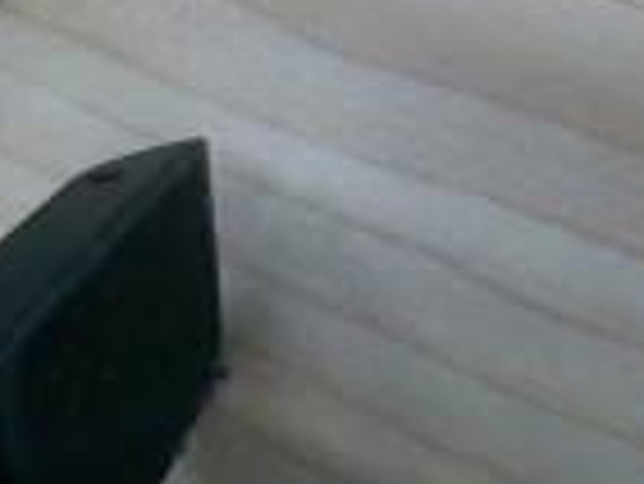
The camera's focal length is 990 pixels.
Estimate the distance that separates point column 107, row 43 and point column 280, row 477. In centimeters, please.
5.6 cm
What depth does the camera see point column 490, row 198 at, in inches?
4.2 in
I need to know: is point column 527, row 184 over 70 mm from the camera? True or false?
true
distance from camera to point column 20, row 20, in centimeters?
12.6 cm
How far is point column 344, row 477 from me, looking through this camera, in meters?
0.098 m
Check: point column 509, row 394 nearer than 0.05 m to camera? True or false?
false
